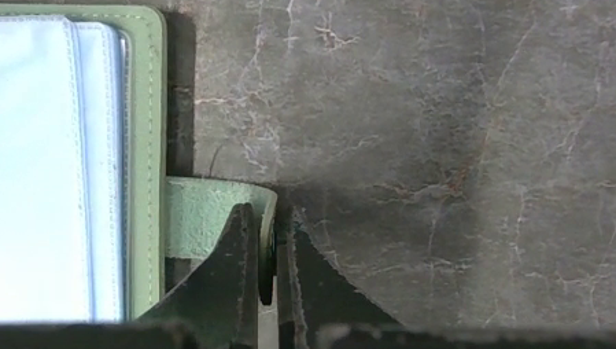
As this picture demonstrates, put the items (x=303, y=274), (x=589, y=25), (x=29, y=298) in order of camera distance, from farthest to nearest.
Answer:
(x=29, y=298)
(x=589, y=25)
(x=303, y=274)

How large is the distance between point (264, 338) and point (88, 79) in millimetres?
90

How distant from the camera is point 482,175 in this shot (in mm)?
145

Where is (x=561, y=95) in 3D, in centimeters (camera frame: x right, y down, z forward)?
(5.9, -1.8, 14.0)

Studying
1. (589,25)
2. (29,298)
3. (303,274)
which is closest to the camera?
(303,274)

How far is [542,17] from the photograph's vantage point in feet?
0.449

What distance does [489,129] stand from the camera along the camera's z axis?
143mm

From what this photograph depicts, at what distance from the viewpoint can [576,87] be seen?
0.456 feet

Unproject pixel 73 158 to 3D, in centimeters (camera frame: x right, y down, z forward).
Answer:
(-6.0, -0.4, 14.9)

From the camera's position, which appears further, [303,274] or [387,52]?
[387,52]

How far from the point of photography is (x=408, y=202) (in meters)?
0.149

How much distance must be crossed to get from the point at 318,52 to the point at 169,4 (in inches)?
1.59

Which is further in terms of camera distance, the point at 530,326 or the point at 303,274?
the point at 530,326

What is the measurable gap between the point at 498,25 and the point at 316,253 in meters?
0.071

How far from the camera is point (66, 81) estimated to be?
0.145 metres

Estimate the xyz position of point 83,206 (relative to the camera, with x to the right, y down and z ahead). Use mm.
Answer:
(-58, 8, 151)

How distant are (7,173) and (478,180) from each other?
12.0 cm

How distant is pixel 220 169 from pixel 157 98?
24mm

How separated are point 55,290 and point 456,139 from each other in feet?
0.368

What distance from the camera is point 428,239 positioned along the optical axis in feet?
0.492

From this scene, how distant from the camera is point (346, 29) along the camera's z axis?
143mm

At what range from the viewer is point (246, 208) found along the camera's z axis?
14.2cm

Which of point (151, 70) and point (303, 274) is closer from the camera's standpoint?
point (303, 274)
